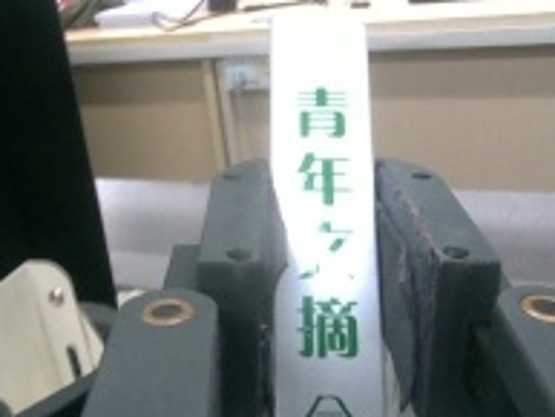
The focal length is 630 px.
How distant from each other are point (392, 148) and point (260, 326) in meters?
1.469

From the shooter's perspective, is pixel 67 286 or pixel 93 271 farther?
pixel 93 271

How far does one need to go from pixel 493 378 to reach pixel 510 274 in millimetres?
1837

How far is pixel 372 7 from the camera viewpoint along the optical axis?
1.558m

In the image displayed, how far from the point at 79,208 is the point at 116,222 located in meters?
1.012

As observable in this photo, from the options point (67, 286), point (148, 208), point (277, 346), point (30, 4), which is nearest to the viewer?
point (277, 346)

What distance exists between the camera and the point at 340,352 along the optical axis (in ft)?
0.316

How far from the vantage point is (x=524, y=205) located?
2.148 m

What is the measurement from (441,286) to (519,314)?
1.0cm

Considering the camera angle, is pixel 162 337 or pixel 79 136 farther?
pixel 79 136

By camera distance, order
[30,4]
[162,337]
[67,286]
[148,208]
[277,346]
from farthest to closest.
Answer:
[148,208] → [30,4] → [67,286] → [277,346] → [162,337]

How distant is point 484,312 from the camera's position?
0.263ft

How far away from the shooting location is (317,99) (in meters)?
0.114

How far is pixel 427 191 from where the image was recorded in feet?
0.315

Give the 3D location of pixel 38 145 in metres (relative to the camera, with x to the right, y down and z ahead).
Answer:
(-0.510, -0.136, 1.318)

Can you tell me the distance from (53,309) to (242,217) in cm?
28.6

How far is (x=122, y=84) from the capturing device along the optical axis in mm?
1649

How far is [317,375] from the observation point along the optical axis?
95 millimetres

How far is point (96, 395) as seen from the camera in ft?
0.195

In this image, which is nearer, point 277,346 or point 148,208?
point 277,346

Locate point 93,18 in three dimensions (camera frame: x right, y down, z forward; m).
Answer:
(-0.539, -0.556, 1.785)

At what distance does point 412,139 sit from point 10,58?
912 millimetres

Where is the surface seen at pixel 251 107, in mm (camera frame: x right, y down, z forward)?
(-66, -257, 1578)
